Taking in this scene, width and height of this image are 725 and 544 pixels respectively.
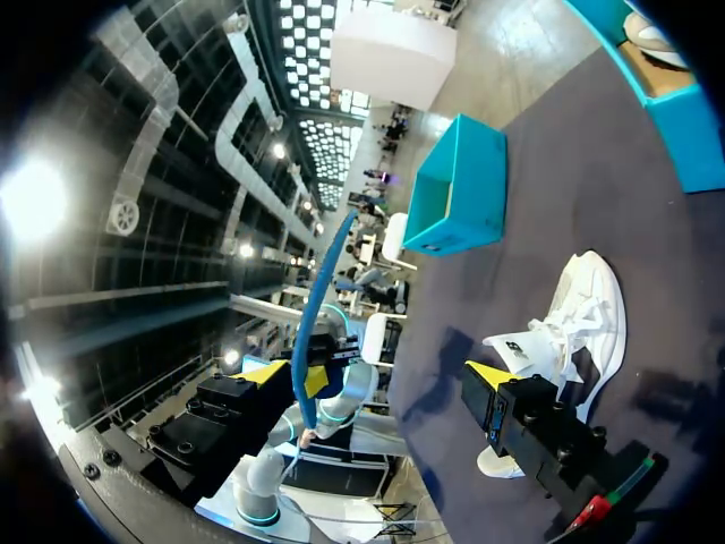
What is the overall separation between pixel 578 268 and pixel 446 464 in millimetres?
491

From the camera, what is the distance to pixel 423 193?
32.11 inches

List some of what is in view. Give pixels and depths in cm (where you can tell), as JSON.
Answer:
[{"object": "shoe", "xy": [566, 329], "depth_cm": 17.3}, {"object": "insole", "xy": [315, 299]}]

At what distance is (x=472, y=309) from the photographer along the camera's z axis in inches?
20.67

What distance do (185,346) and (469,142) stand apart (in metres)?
6.356

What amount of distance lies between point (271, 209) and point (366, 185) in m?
2.884

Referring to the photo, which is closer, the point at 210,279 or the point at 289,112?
the point at 210,279

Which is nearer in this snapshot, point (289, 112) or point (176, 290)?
point (176, 290)

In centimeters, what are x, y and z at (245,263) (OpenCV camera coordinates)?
(-375.9, -42.3, 600.1)

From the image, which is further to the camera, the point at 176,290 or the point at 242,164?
the point at 242,164

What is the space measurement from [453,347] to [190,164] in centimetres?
514.9

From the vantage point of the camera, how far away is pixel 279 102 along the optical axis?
4.820 meters

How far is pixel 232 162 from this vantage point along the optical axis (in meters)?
4.217

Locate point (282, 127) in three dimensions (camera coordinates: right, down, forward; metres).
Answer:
(-2.818, -4.453, 5.602)

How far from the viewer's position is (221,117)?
3271mm

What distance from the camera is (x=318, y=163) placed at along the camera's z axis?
6.660 m

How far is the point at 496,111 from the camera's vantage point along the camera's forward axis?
1794mm

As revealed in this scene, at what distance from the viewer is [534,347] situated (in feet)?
0.579
